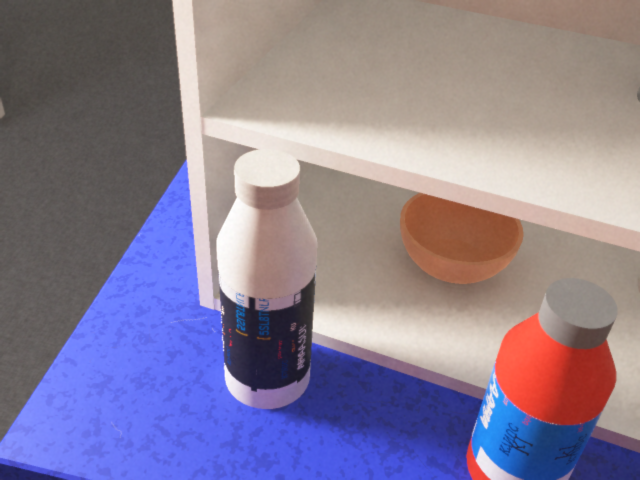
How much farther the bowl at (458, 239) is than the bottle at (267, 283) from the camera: 0.16 meters.
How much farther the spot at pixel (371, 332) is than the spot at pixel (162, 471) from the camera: 0.07 meters.
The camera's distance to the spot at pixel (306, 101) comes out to 0.39 meters.
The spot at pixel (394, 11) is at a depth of 0.49 meters.
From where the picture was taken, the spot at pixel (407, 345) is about 0.44 meters away.
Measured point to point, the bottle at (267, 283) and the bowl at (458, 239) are 0.21 meters apart.
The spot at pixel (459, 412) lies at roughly 0.41 meters from the camera.
